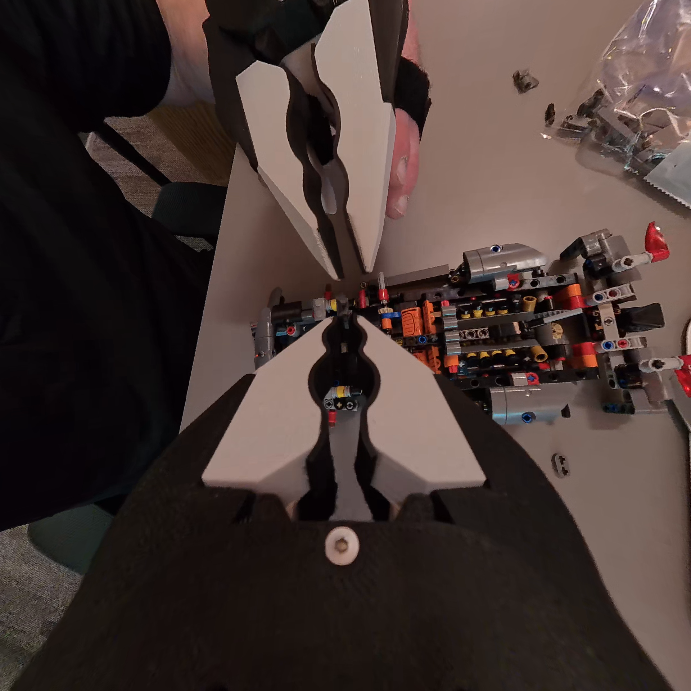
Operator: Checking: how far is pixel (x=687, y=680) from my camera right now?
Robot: 171 mm
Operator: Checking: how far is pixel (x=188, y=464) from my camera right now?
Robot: 66 mm
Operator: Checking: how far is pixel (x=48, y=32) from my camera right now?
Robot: 220 mm
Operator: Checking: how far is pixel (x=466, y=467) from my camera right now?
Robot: 67 mm
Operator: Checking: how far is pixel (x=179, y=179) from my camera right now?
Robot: 1342 mm
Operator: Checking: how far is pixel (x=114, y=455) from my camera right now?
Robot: 272 mm
